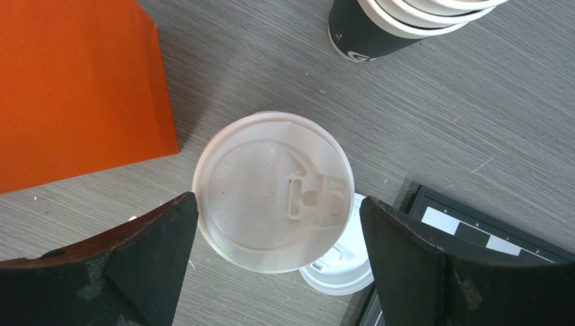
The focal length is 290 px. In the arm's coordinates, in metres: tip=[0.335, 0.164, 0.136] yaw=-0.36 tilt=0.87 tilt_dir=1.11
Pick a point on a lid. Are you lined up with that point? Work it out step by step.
Lid: pixel (272, 186)
Where the gripper would land if lowered vertically: (277, 201)
Offset right in the image ~ -0.003 m
Offset up in the image ~ 0.007 m
Image right, in the arm's axes = (cos(yaw), sin(yaw)) = (cos(-0.36), sin(-0.36)) = (0.936, -0.352)
Image up, in the arm's axes = (-sin(yaw), cos(yaw)) = (0.352, 0.936)
Move = offset right * image right + offset up * image up = -0.003 * (0.936, -0.352) + 0.007 * (0.352, 0.936) = (0.000, 0.008) m
Target = tip + move = (0.335, 0.164) + (0.000, 0.008) = (0.335, 0.172) m
Length of the move = sqrt(0.000**2 + 0.008**2) = 0.008 m
Lined up (within 0.02 m)? 0.008 < 0.02, so yes
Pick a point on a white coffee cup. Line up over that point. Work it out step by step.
White coffee cup: pixel (430, 20)
Where the gripper would land if lowered vertically: (277, 201)
Offset right in the image ~ 0.080 m
Offset up in the image ~ 0.094 m
Image right, in the arm's axes = (cos(yaw), sin(yaw)) = (cos(-0.36), sin(-0.36)) = (0.936, -0.352)
Image up, in the arm's axes = (-sin(yaw), cos(yaw)) = (0.352, 0.936)
Move = offset right * image right + offset up * image up = 0.080 * (0.936, -0.352) + 0.094 * (0.352, 0.936) = (0.108, 0.060) m
Target = tip + move = (0.335, 0.164) + (0.108, 0.060) = (0.443, 0.224) m
Length of the move = sqrt(0.108**2 + 0.060**2) = 0.124 m
Lined up already (within 0.02 m)? 0.124 >= 0.02, so no
